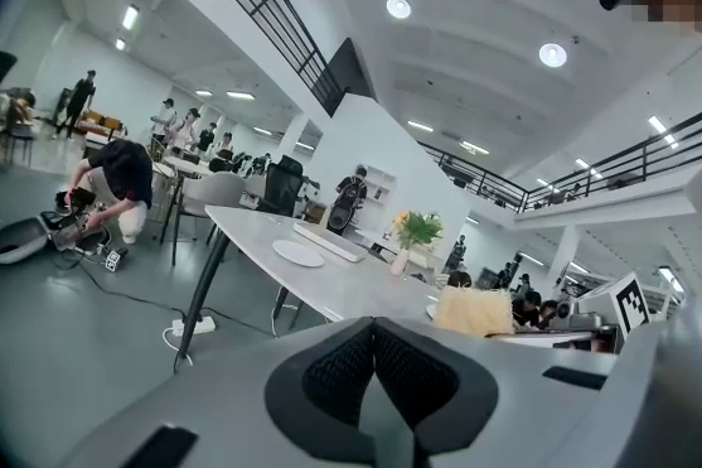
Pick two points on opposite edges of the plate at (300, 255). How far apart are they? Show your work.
Real span: about 15.3 cm
Edges: (273, 243), (323, 263)
Apparent span = sqrt((323 - 273)^2 + (263 - 243)^2) = 54 px
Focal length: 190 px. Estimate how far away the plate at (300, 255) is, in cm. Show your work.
Distance = focal length * real span / apparent span = 190 * 15.3 / 54 = 53.8 cm
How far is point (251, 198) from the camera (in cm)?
200.3
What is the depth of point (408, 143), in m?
3.785
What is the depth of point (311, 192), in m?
3.730
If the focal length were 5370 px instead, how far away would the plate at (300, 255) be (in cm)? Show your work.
Distance = focal length * real span / apparent span = 5370 * 15.3 / 54 = 1521.5 cm
